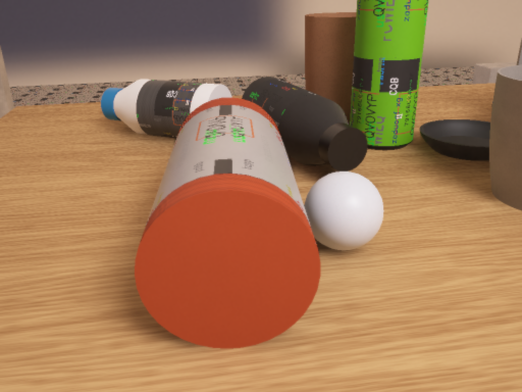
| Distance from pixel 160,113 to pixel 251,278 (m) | 0.268 metres |
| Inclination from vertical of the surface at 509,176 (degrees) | 11 deg |
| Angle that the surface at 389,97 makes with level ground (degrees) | 90 deg |
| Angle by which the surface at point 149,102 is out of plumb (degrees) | 25 deg |
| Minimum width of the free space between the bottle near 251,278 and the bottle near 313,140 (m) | 0.019 metres |
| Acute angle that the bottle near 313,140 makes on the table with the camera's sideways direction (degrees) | 69 deg |
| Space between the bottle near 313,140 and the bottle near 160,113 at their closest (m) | 0.007 metres |
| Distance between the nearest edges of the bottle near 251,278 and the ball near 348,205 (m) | 0.006 metres |
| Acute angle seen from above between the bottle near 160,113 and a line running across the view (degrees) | 24 deg |
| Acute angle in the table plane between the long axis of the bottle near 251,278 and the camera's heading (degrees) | 3 deg |
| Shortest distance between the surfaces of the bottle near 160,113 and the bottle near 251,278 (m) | 0.039 metres |
